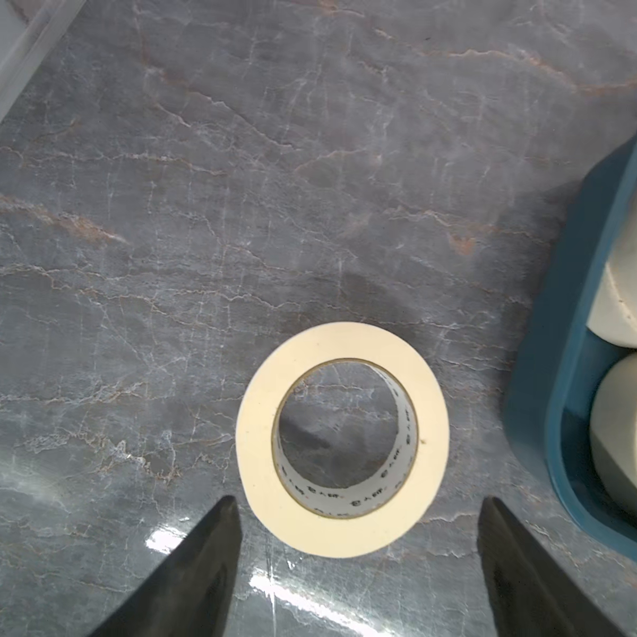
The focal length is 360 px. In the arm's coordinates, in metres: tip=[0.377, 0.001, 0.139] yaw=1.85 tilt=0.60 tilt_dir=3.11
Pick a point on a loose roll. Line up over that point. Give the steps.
Loose roll: pixel (259, 441)
Going straight down, the gripper lands at: (313, 422)
Error right in the picture ~ -0.032 m
Error up in the picture ~ -0.002 m
Picture right, in the arm's axes = (cos(yaw), sin(yaw)) = (cos(1.85), sin(1.85)) = (-0.276, 0.961)
Picture up, in the arm's axes = (-sin(yaw), cos(yaw)) = (-0.961, -0.276)
Move = error right * picture right + error up * picture up = -0.032 * (-0.276, 0.961) + (-0.002) * (-0.961, -0.276) = (0.011, -0.030) m
Goal = tip + move = (0.377, 0.001) + (0.011, -0.030) = (0.388, -0.029) m
Length of the move = sqrt(0.011**2 + (-0.030)**2) = 0.032 m
Lined up already (within 0.02 m)? 0.032 >= 0.02, so no
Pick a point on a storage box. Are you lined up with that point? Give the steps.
Storage box: pixel (554, 419)
Going straight down, the gripper lands at: (313, 422)
Error right in the picture ~ 0.110 m
Error up in the picture ~ 0.010 m
Picture right, in the arm's axes = (cos(yaw), sin(yaw)) = (cos(1.85), sin(1.85)) = (-0.276, 0.961)
Picture up, in the arm's axes = (-sin(yaw), cos(yaw)) = (-0.961, -0.276)
Move = error right * picture right + error up * picture up = 0.110 * (-0.276, 0.961) + 0.010 * (-0.961, -0.276) = (-0.040, 0.103) m
Goal = tip + move = (0.377, 0.001) + (-0.040, 0.103) = (0.337, 0.104) m
Length of the move = sqrt((-0.040)**2 + 0.103**2) = 0.110 m
Lined up (within 0.02 m)? 0.110 >= 0.02, so no
